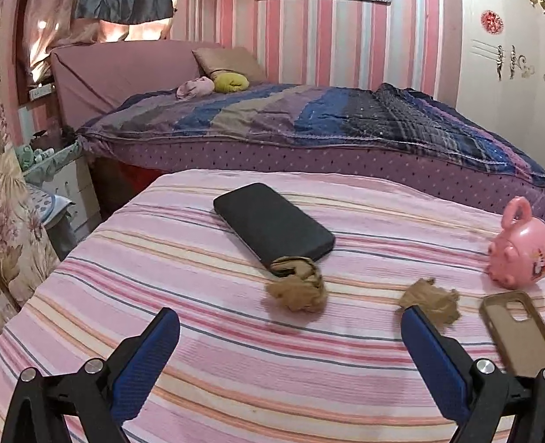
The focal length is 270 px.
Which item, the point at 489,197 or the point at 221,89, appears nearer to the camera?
the point at 489,197

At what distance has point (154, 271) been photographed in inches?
10.20

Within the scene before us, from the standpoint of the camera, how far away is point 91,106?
120.5 cm

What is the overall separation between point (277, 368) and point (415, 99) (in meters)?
2.276

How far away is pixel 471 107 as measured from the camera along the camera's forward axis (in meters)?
1.568

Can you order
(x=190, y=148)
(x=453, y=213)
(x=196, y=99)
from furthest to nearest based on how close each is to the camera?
(x=196, y=99)
(x=190, y=148)
(x=453, y=213)

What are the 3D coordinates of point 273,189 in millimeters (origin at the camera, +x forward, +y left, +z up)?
(386, -1, 46)

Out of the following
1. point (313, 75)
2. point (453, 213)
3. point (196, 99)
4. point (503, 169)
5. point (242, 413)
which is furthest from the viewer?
point (313, 75)

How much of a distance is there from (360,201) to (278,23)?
2755 mm

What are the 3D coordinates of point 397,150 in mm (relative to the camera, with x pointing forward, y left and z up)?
(725, -366, 215)

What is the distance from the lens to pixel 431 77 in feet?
6.725

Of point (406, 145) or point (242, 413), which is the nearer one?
point (242, 413)

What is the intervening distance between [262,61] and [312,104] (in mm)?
1939

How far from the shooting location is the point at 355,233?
305mm

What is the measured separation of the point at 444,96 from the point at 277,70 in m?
1.699

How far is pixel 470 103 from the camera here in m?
1.562

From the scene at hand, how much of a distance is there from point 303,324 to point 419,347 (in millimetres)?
134

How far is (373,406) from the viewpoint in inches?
5.63

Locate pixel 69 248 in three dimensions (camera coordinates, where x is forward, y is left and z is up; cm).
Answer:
(53.8, 51.0, -6.0)

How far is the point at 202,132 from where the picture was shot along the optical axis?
911mm

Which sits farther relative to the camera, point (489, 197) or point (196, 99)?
point (196, 99)

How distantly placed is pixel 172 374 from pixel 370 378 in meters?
0.146

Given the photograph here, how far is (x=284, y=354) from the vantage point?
186mm
